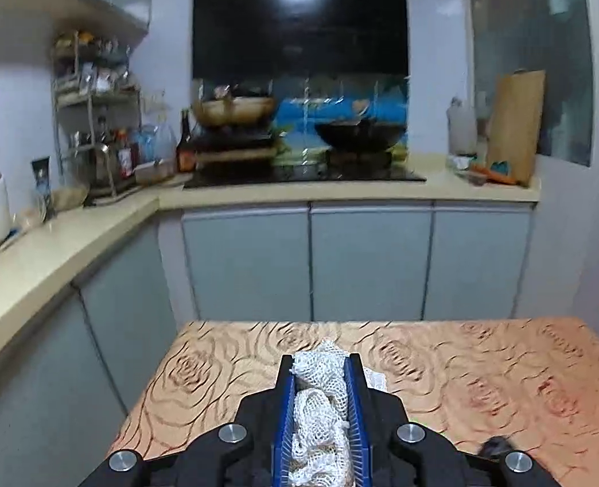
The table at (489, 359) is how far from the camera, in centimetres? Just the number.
39.1
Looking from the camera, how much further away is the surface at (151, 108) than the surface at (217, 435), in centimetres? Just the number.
127.7
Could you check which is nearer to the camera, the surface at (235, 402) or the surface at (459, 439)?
surface at (459, 439)
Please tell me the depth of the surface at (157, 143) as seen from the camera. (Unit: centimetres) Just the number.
129.9
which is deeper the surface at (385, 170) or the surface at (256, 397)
surface at (385, 170)
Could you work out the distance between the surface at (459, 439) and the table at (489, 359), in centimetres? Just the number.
14.8
